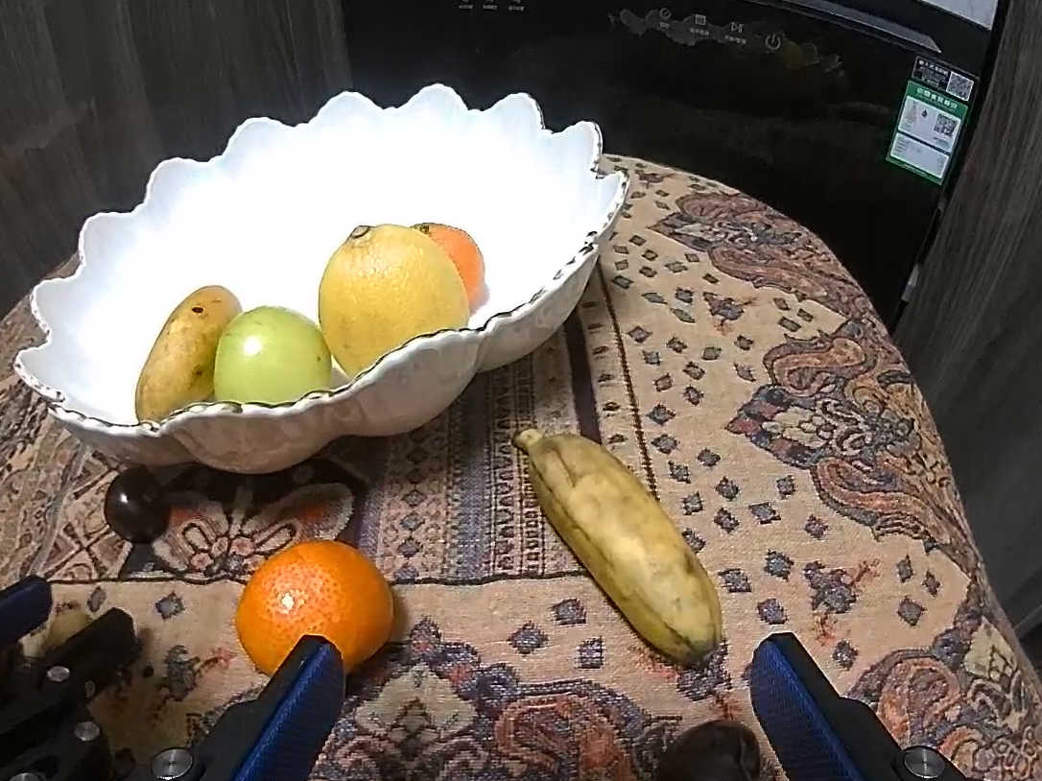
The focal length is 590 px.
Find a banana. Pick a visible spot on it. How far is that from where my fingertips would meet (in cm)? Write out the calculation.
Where the fingertips would meet: at (550, 640), depth ~ 12.9 cm
Banana: at (620, 533), depth ~ 16.9 cm
Ahead = object depth - fingertip depth = 16.9 - 12.9 = 4.0 cm
Right of the fingertips ~ 2.1 cm
Down from the fingertips ~ -2.0 cm
Distance = sqrt(ahead**2 + right**2 + down**2) = sqrt(4.0**2 + 2.1**2 + (-2.0)**2) = 4.9 cm
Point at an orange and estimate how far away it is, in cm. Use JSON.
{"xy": [326, 589], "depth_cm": 14.2}
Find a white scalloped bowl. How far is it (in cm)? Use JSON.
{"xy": [257, 217], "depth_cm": 30.3}
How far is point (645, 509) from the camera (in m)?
0.175
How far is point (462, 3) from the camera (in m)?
0.399
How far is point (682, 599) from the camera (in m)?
0.157
